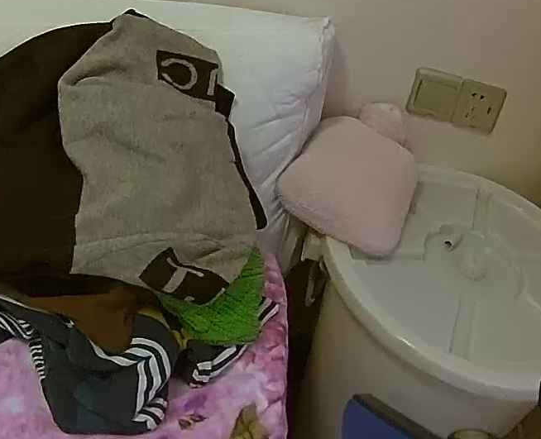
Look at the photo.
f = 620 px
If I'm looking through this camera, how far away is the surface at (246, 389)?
65.8 cm.
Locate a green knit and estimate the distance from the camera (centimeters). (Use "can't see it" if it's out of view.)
(228, 322), 66.0 cm
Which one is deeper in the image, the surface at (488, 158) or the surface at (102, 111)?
The surface at (488, 158), by depth.
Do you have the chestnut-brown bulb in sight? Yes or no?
No.
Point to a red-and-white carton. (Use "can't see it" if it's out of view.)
can't see it
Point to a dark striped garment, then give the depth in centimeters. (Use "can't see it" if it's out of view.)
(98, 370), 58.4 cm
